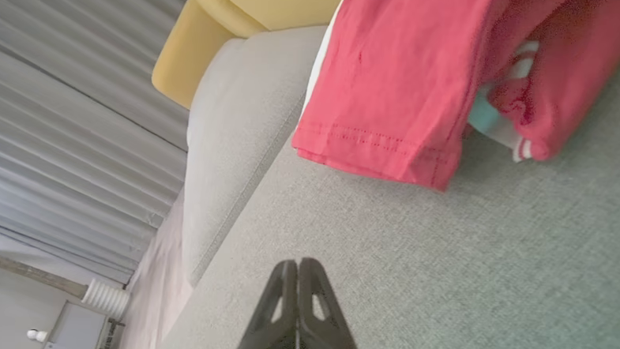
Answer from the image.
**Could you estimate how far the point at 558,228 is from the camera in inches?**
~5.7 inches

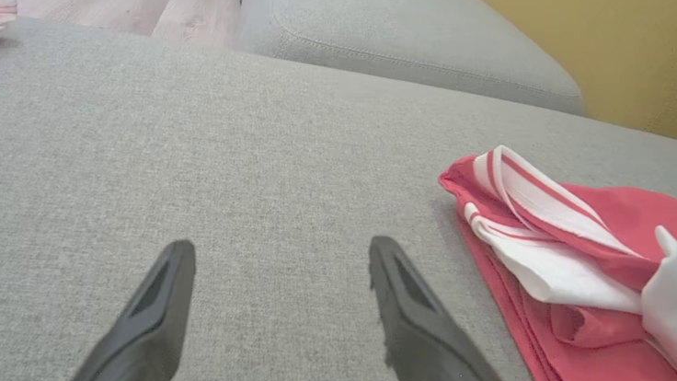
**Could you estimate how far the point at 242,198 is from the camera in inches?**
~9.9 inches

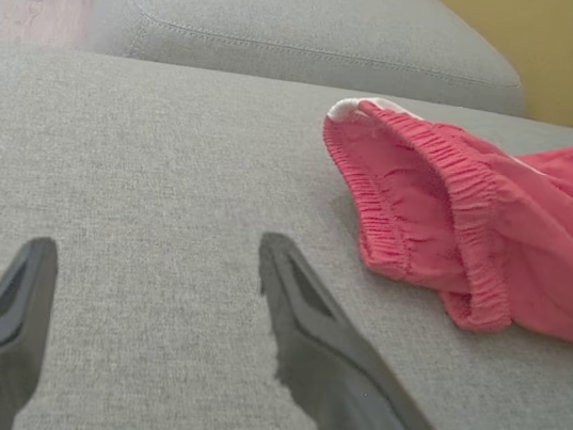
**Could you estimate how far the point at 283,179 is from the camera in inches?**
~11.7 inches

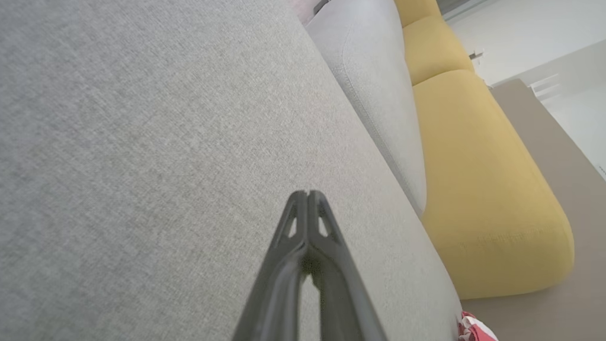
**Could you estimate how far the point at 367,135 is from the camera in inches?**
~18.0 inches

